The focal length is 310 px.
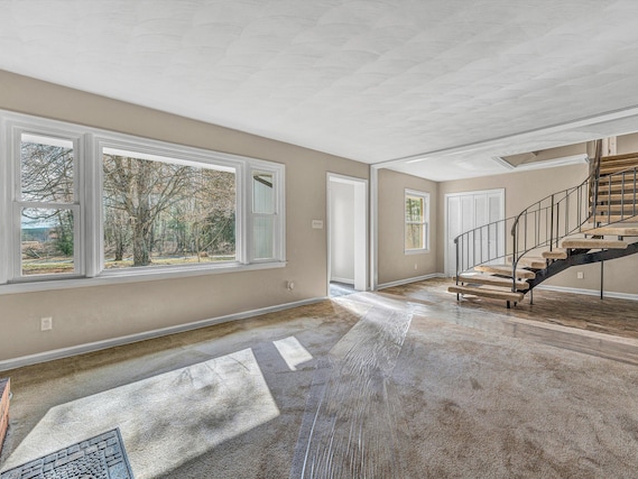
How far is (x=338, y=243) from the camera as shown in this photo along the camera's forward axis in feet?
24.6

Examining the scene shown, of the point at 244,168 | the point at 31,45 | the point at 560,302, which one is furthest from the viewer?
the point at 560,302

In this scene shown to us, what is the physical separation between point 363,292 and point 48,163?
16.0 ft

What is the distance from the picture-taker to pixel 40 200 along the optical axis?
299 cm

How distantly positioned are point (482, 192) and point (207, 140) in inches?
242

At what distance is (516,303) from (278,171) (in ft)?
14.2

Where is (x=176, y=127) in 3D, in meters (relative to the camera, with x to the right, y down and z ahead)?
(-1.66, -1.32, 3.73)

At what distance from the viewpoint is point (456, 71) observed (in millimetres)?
2606

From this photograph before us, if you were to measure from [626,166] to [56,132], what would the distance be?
26.3 ft

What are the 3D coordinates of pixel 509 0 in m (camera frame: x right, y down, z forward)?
(1.12, -1.40, 1.79)

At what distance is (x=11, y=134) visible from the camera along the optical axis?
111 inches

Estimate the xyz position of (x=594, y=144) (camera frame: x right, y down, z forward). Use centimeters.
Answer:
(533, -184, 582)

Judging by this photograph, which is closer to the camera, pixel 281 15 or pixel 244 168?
pixel 281 15

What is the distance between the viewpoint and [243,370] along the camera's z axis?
2719 mm

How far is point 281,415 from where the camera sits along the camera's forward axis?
2034 millimetres

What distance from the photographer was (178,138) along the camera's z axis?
3.75m

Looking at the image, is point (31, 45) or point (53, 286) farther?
point (53, 286)

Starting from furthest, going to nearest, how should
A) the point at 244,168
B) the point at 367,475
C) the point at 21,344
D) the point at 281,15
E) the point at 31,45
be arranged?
1. the point at 244,168
2. the point at 21,344
3. the point at 31,45
4. the point at 281,15
5. the point at 367,475

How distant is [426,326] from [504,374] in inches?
52.1

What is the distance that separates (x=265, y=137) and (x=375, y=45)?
2.52 metres

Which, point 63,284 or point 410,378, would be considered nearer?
point 410,378

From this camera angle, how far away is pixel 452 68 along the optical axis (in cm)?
257

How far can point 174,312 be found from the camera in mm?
3718
